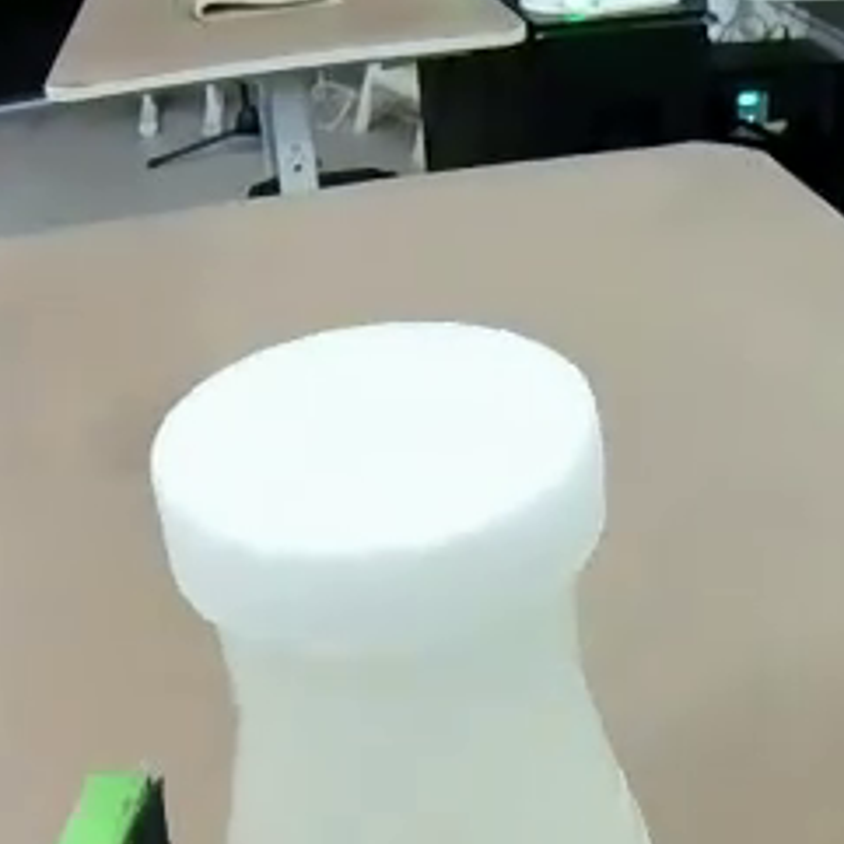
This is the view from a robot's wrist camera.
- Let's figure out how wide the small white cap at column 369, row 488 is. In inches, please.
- 1.9 in.
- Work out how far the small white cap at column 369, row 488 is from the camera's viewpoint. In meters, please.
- 0.132 m.
